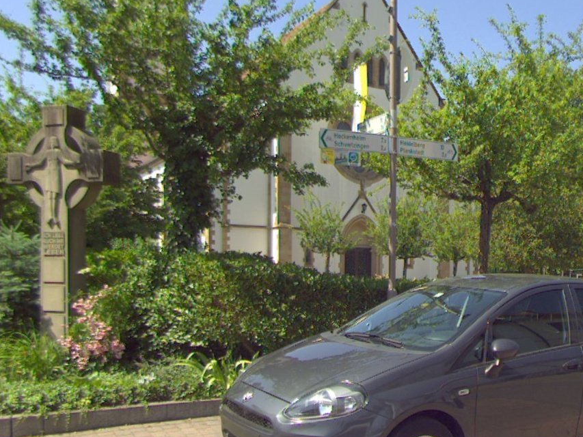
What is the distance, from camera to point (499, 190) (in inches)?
356

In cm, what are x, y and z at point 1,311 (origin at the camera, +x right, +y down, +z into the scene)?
(-319, 104, 828)

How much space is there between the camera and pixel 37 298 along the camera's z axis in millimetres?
8055

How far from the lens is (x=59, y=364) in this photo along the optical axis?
7744 mm

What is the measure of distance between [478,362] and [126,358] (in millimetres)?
4752

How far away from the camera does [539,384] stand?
444cm

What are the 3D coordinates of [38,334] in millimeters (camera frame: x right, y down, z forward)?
(-2546, 1169, 7459)

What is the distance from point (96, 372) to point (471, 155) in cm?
537

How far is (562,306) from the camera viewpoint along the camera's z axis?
15.7 feet

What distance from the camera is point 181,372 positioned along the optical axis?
717 cm

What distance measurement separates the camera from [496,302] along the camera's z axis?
179 inches

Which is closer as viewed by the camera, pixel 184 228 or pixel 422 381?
pixel 422 381

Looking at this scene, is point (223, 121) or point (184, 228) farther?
point (184, 228)

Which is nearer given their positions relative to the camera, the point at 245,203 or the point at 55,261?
the point at 55,261

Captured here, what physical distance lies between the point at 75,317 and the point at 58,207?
1.19m

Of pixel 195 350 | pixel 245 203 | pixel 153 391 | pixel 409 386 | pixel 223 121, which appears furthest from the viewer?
pixel 245 203

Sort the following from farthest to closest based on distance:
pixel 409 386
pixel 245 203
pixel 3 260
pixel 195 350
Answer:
pixel 245 203, pixel 3 260, pixel 195 350, pixel 409 386

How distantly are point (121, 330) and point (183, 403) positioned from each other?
1854 millimetres

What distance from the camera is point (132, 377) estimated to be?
281 inches

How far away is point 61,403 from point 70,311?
1.85 m

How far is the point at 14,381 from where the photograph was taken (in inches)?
273

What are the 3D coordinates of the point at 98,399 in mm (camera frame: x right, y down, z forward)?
(-1699, 1572, 6334)

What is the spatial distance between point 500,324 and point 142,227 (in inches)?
1457
